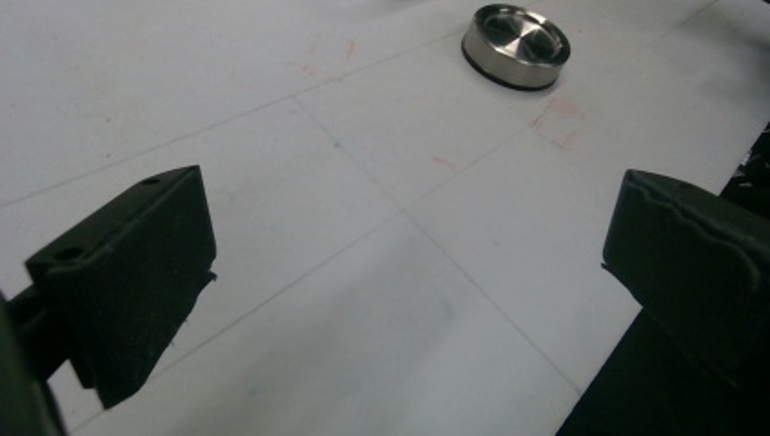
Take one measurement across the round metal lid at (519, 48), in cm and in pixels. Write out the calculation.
Real size ≈ 6.6 cm
Opposite edges: (471, 24), (560, 69)
Size in pixels = √((560 - 471)² + (69 - 24)²) = 100 px
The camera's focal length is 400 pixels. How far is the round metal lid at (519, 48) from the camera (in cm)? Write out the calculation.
Distance = focal length · real size / size in pixels = 400 · 6.6 / 100 = 26.4 cm
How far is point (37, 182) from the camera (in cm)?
16.0
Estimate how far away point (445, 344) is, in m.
0.158
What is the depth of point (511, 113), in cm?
24.9
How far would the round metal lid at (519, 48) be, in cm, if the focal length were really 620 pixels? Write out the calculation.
Distance = focal length · real size / size in pixels = 620 · 6.6 / 100 = 40.9 cm
